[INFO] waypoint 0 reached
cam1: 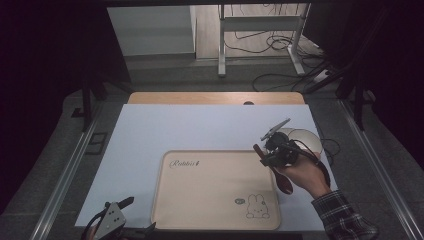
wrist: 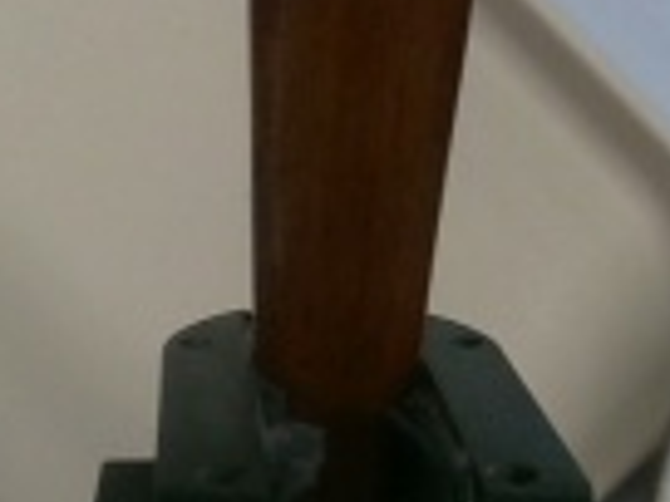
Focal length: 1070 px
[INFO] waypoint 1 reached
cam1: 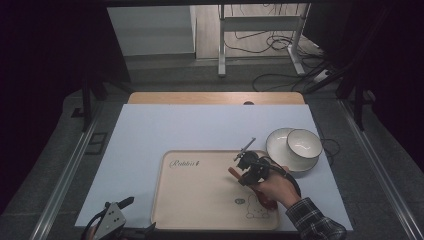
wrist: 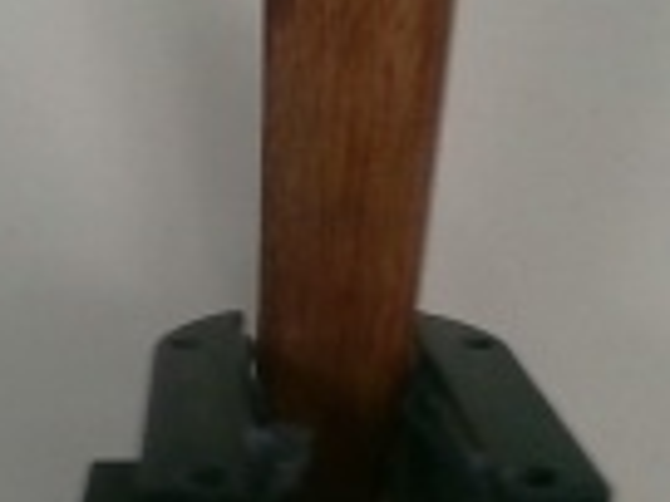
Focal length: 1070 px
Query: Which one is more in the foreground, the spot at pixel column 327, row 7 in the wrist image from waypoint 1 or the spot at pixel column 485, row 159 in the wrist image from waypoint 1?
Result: The spot at pixel column 327, row 7 in the wrist image from waypoint 1
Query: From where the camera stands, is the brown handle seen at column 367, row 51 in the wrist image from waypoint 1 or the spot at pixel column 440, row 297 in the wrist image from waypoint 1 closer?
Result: The brown handle seen at column 367, row 51 in the wrist image from waypoint 1
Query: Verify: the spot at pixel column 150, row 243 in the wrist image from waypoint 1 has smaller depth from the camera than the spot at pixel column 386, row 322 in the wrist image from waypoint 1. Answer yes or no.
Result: No
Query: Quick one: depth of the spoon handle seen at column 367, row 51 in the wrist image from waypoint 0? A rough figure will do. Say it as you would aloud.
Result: Eight centimetres
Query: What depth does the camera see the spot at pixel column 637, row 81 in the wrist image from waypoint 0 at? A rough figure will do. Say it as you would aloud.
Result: Twenty-three centimetres
